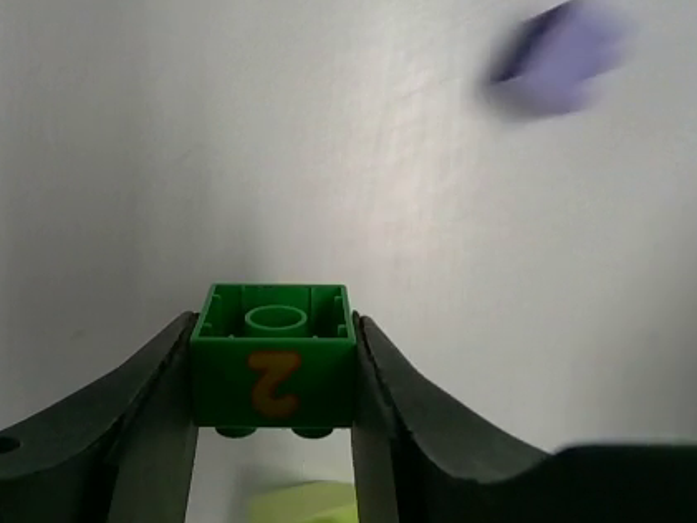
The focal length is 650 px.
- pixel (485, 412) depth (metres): 0.253
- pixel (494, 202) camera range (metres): 0.239
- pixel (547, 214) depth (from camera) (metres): 0.242
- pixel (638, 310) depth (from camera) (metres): 0.253
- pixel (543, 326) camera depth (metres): 0.249
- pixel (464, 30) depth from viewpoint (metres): 0.226
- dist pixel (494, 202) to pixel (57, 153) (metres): 0.155
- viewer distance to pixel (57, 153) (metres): 0.216
